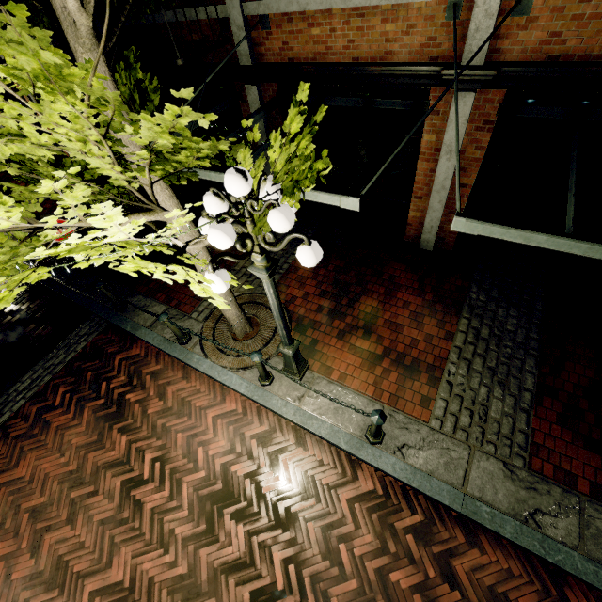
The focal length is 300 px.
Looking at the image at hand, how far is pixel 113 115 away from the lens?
2162mm

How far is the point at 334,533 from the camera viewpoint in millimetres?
3965

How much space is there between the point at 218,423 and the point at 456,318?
184 inches

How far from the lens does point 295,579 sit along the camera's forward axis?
3.73m

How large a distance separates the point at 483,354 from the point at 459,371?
0.55 meters

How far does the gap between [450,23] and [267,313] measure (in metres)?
5.35

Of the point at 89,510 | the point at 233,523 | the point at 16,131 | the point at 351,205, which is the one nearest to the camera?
the point at 16,131

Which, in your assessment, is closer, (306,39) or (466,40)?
(466,40)

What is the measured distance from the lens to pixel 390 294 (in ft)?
20.2

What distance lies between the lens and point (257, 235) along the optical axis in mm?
2865

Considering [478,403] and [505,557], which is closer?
[505,557]

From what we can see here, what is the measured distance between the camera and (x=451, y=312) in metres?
5.71

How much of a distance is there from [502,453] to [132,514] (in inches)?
211

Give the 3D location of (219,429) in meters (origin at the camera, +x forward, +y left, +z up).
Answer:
(5.01, 1.35, -2.14)

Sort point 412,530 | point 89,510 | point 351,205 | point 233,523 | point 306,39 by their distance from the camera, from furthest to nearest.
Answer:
point 306,39 → point 89,510 → point 233,523 → point 412,530 → point 351,205

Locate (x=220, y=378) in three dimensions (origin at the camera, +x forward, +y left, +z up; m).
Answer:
(5.43, 1.45, -1.40)

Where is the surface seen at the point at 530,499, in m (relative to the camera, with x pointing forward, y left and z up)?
(3.82, -2.92, -2.51)

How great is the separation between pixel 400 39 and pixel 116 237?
5.02 meters

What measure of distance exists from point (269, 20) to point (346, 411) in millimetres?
6743

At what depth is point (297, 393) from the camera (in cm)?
508

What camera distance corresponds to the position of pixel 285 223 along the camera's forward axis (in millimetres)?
2586

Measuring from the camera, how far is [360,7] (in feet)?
14.7

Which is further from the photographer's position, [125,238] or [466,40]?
[466,40]
